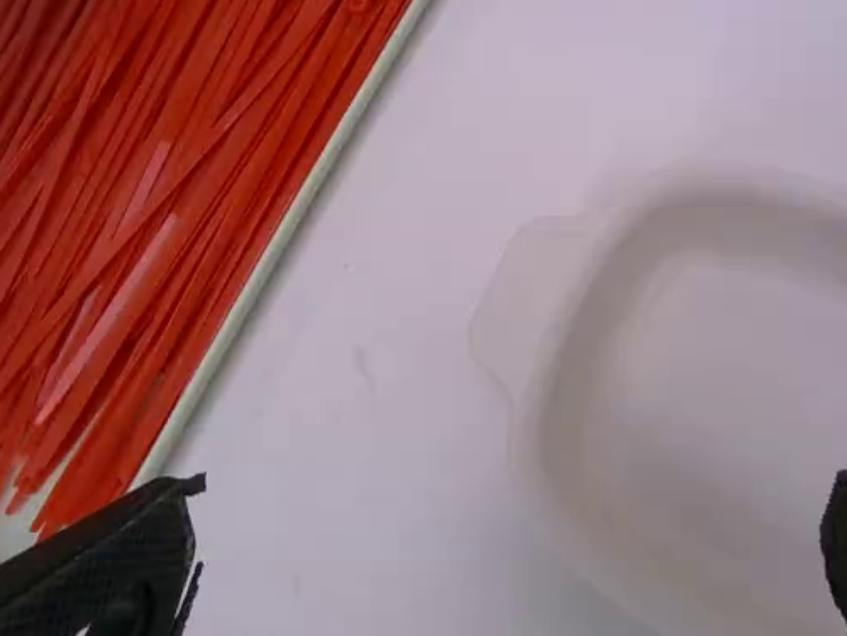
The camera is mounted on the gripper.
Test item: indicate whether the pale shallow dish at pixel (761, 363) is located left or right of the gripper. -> Right.
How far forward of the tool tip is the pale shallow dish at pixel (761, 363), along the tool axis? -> About 5.2 inches.
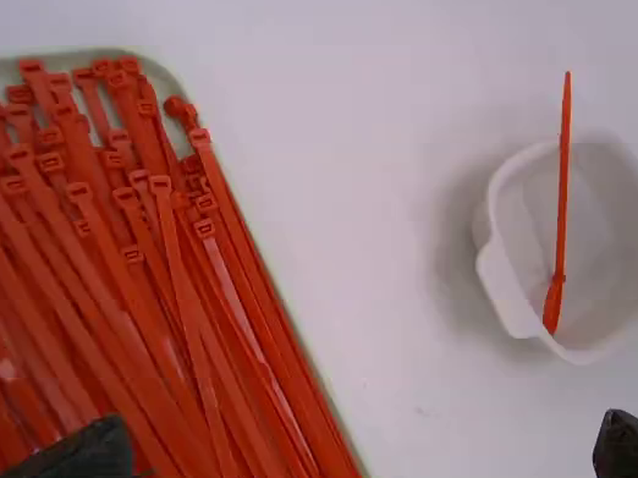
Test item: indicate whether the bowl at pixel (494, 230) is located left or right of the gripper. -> Right.
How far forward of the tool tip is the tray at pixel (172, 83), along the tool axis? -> About 7.4 inches.
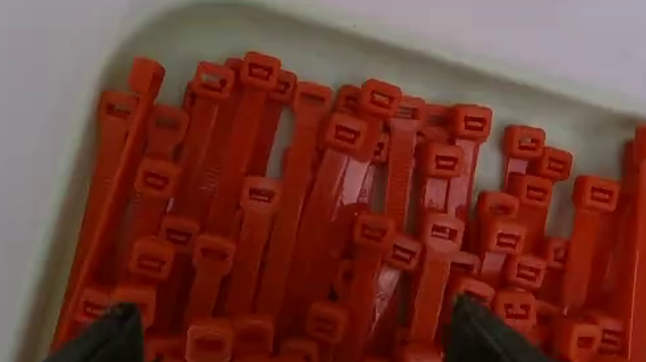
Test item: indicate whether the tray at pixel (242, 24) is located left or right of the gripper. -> Left.
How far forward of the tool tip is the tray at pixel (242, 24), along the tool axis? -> About 2.3 inches.
